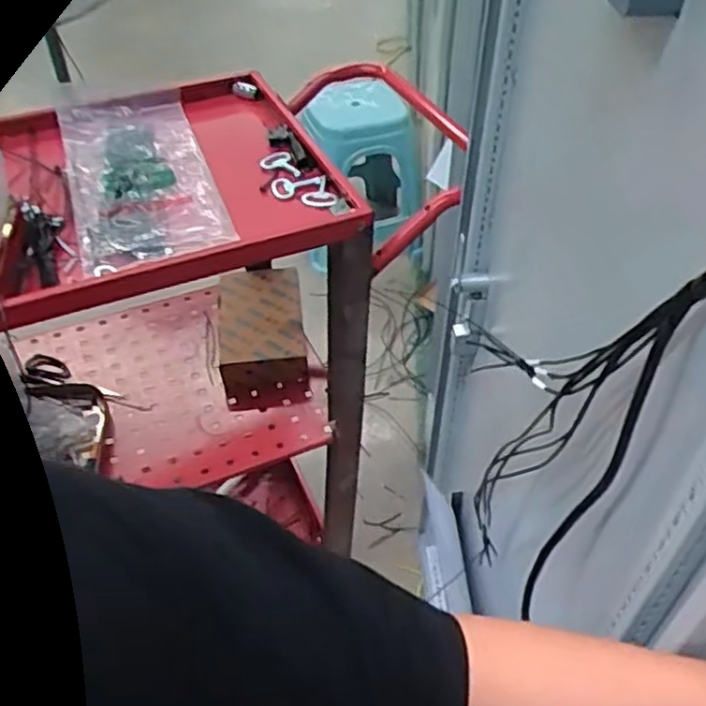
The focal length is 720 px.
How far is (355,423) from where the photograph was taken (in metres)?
1.025

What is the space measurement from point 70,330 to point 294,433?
1.353ft

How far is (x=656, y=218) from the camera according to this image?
0.730 metres

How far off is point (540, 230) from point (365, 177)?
1.376 meters

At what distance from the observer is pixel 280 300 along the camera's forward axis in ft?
3.718

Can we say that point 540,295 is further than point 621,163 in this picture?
Yes

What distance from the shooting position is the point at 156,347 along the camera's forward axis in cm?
111.3

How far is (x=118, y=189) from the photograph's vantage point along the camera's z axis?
2.760 ft

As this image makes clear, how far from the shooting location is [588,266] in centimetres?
79.3

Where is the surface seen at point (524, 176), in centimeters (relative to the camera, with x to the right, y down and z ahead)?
(17.9, -18.4, 75.2)

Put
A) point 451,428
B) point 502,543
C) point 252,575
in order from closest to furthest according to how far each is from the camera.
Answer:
point 252,575 < point 502,543 < point 451,428

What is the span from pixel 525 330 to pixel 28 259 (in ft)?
1.856

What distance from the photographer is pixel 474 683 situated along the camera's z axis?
0.354m

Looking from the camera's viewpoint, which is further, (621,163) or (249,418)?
(249,418)

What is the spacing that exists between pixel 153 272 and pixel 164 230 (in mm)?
63

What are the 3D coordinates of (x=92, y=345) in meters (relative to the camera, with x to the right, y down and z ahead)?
(-0.402, -0.011, 1.114)

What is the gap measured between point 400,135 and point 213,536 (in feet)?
5.647

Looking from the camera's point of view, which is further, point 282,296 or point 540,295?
point 282,296

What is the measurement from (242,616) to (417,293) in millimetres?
1877

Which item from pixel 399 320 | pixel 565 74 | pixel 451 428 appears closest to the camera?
pixel 565 74

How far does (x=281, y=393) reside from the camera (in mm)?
1078

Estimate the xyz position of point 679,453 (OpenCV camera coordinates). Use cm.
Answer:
(20.1, 6.2, 44.6)

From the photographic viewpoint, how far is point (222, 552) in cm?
29.9
